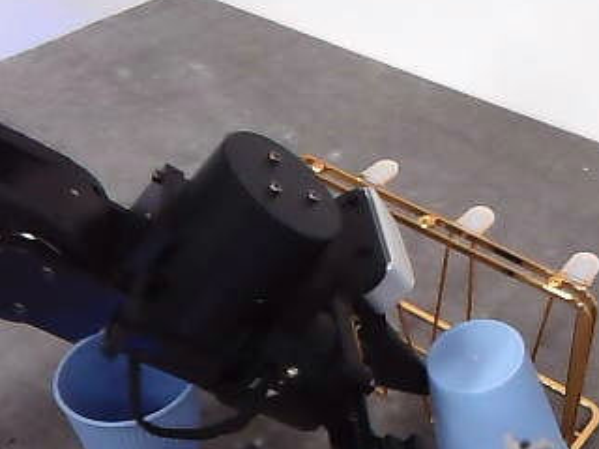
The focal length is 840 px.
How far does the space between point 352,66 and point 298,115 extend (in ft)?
0.419

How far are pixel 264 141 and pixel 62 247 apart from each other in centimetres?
9.1

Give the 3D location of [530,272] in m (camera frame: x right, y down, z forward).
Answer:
(0.134, 0.027, 0.479)

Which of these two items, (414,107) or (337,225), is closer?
(337,225)

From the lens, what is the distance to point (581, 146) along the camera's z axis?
0.876 metres

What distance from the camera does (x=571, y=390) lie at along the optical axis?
20.70 inches

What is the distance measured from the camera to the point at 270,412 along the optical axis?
36.7 centimetres

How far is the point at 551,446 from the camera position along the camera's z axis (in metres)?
0.387

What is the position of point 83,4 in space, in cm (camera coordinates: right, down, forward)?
(-32.0, -32.7, 136.0)

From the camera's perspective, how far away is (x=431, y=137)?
89.9 centimetres

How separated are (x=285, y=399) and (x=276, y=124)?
1.949 ft

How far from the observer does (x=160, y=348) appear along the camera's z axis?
13.80 inches

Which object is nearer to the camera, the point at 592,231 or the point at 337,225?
the point at 337,225

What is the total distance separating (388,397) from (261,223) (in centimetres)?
33.6

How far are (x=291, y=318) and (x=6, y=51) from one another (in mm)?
1346

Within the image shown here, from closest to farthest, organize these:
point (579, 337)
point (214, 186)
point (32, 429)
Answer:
point (214, 186)
point (579, 337)
point (32, 429)

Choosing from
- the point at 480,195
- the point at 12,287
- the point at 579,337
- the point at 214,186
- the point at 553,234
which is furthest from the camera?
the point at 480,195

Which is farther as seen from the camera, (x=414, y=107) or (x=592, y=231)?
(x=414, y=107)

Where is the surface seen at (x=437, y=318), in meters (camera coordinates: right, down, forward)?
(0.110, 0.076, 0.667)

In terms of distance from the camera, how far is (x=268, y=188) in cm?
32.6

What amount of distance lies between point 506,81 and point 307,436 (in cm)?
51.1

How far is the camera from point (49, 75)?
1010 millimetres

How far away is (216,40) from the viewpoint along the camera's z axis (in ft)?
3.550
